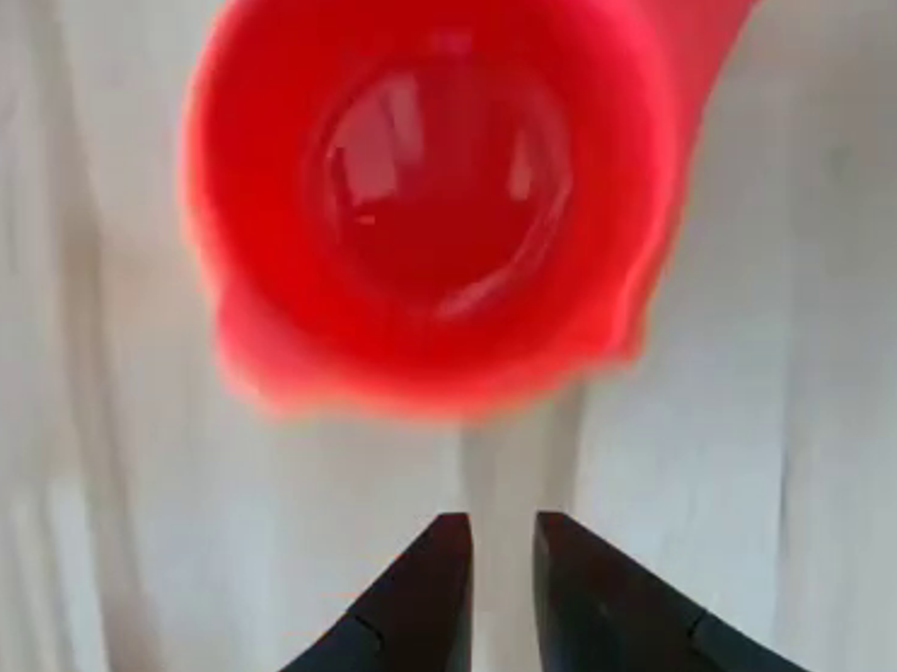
[INFO] up-down alignment to the red cup at (446, 117), tool frame: 2.3 inches up.
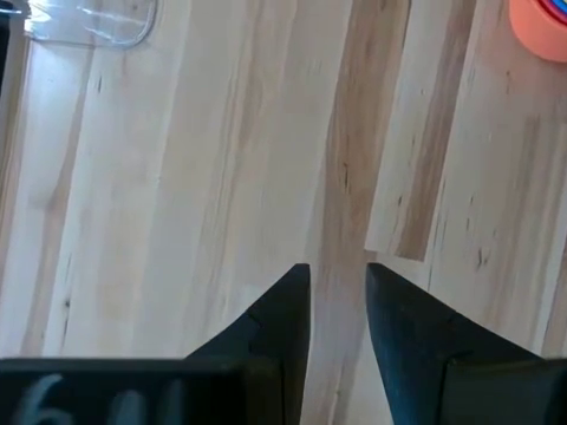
[INFO] up-down alignment to the orange cup at (558, 43), tool frame: 3.0 inches up.
